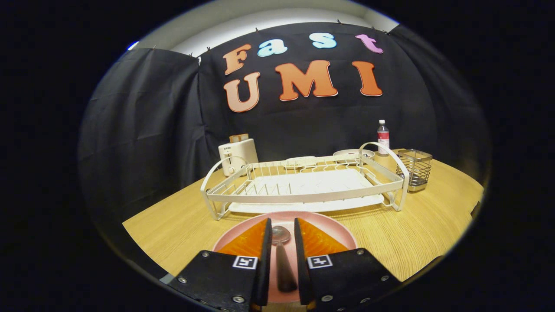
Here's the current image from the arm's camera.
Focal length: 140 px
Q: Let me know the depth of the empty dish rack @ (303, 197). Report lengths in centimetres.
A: Estimated at 22.0 cm.
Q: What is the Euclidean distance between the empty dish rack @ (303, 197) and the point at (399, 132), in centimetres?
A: approx 86.7 cm
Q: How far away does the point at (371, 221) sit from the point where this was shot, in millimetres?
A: About 188 mm.
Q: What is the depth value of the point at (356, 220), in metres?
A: Estimated at 0.203 m.
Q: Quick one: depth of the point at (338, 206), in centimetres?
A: Roughly 23.9 cm from the viewpoint.
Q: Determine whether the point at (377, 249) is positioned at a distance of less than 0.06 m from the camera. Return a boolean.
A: false
